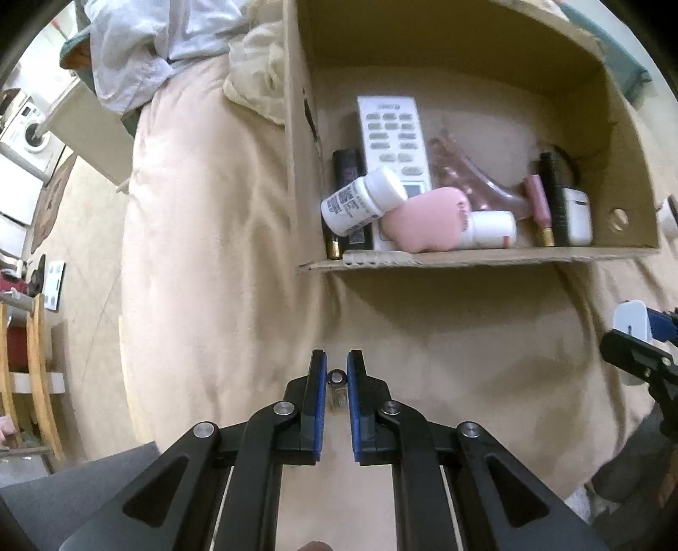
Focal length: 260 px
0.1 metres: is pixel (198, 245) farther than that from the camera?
yes
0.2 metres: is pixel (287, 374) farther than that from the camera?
no
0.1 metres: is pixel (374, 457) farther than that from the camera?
no
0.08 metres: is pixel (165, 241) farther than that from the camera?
yes
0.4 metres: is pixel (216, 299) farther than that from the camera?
no
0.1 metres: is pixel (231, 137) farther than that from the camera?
yes
